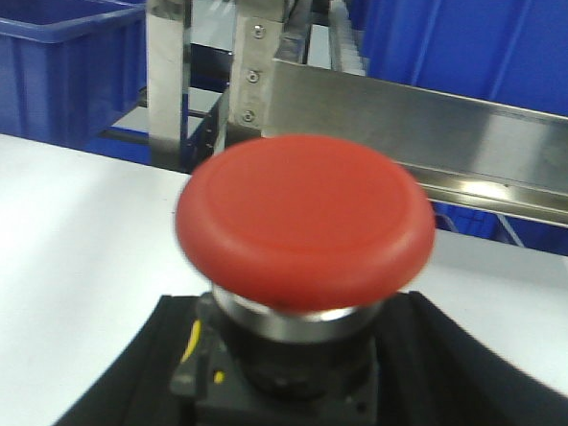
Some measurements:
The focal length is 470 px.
Between the point at 559,66 and the point at 173,183, the one closer to the camera is the point at 559,66.
For the point at 143,224 versus the point at 304,102, closer to the camera is the point at 304,102.
The camera sees the point at 532,161 at a depth of 41 centimeters.
The z-distance from the camera to the point at 102,389 is 8 centimeters.
The depth of the point at 371,125 is 40 centimeters.
Taking depth into account, the point at 371,125 and the point at 173,183 are 23 centimeters apart.
As the crow flies, the point at 304,102 to the point at 532,161 is 20 centimeters.
